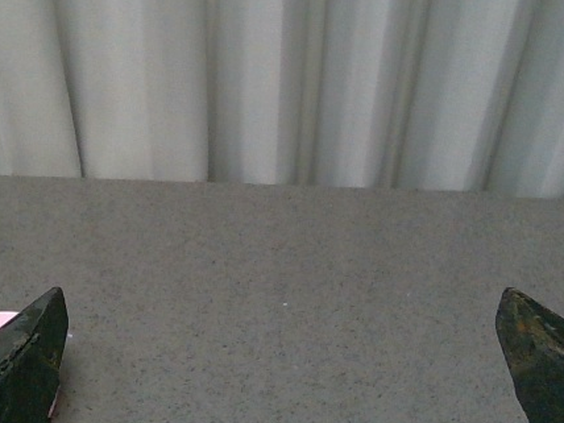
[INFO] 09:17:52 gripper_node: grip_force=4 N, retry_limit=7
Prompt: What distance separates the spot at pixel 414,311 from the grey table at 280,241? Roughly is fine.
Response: 6 inches

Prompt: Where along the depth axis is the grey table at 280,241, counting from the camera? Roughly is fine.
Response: 24 inches

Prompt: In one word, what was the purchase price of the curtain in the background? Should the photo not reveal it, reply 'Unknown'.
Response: Unknown

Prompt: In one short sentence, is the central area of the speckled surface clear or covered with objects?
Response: The central area is clear of objects.

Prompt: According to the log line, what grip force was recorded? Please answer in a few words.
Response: 4 N

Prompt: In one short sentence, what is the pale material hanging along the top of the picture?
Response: It appears to be a light grey curtain.

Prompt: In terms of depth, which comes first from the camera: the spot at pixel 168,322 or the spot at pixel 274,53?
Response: the spot at pixel 168,322

